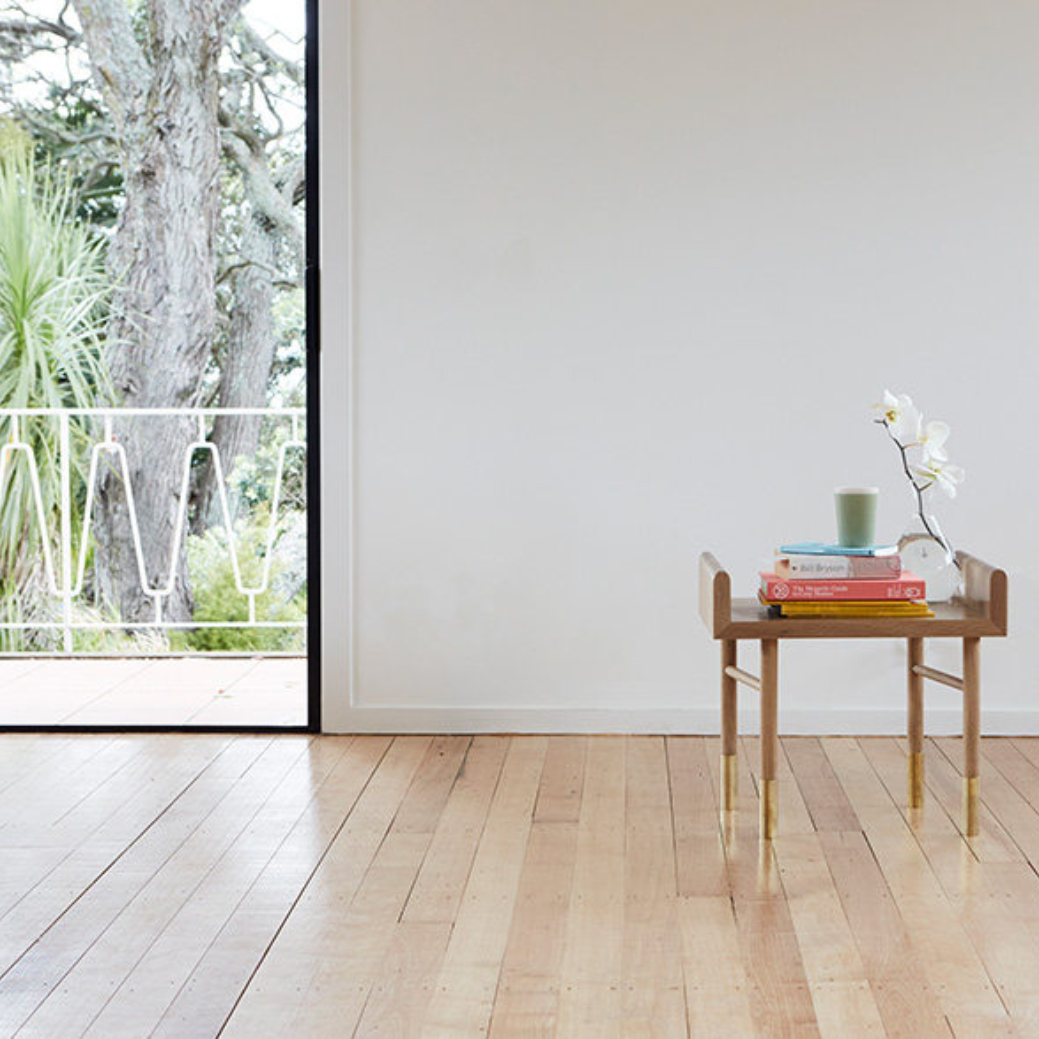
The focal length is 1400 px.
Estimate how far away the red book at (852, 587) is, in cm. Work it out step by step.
Edges: (759, 588), (925, 586)
Real span ≈ 30.7 cm
Apparent span = √((925 − 759)² + (588 − 586)²) = 166 px
Distance = focal length × real span ÷ apparent span = 1400 × 30.7 ÷ 166 = 258.9 cm
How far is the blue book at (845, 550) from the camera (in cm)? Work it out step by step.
Edges: (778, 547), (897, 551)
Real span ≈ 22.3 cm
Apparent span = √((897 − 778)² + (551 − 547)²) = 119 px
Distance = focal length × real span ÷ apparent span = 1400 × 22.3 ÷ 119 = 262.4 cm
